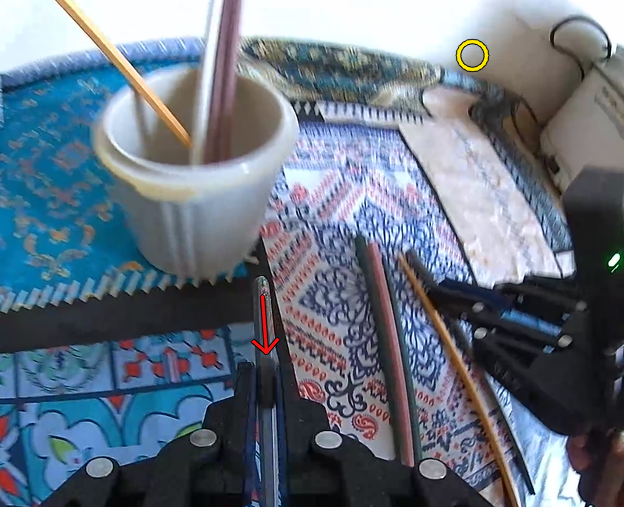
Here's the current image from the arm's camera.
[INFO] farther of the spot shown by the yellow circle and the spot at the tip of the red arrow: spot shown by the yellow circle
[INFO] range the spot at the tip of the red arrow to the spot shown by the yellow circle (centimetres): 44.2
